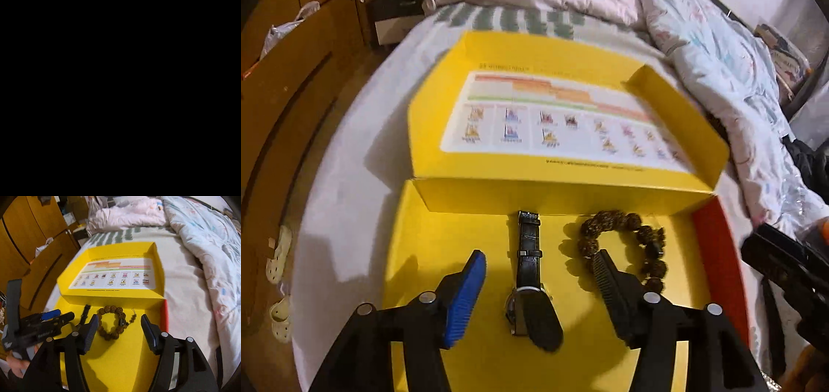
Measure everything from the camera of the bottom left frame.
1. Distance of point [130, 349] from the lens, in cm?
18.6 cm
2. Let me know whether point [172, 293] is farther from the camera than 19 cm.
Yes
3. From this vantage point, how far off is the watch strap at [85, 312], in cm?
27.0 cm
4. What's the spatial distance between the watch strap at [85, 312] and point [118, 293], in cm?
12.1 cm
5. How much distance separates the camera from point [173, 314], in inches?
8.4 in
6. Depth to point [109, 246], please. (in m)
0.388 m
